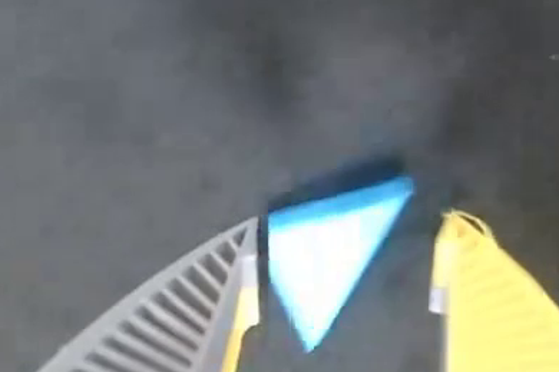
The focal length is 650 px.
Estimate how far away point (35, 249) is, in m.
0.15
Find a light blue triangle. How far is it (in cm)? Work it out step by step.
Position in the image: (323, 259)
Opposite edges: (273, 213), (365, 269)
Size in pixels = sqrt((365 - 273)**2 + (269 - 213)**2) = 108 px
Actual size ~ 2.3 cm
Distance from the camera = focal length * actual size / size in pixels = 650 * 2.3 / 108 = 13.8 cm
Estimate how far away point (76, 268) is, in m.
0.15
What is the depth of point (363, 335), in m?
0.16
